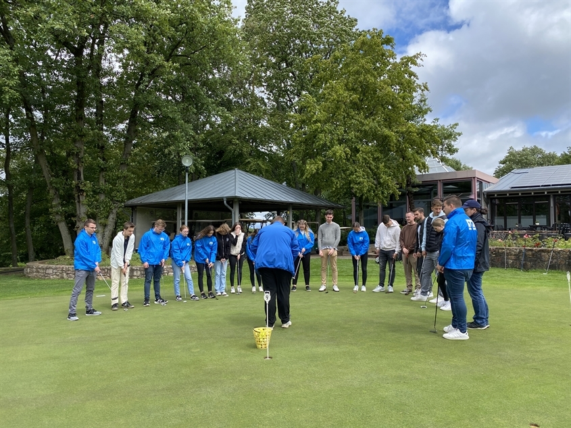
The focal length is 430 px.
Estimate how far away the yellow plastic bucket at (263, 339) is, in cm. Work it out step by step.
Endpoints: (262, 326), (262, 349)
Physical size: about 25.5 cm
Apparent size = 349 - 326 = 23 px
Depth = focal length * physical size / apparent size = 430 * 25.5 / 23 = 476.7 cm
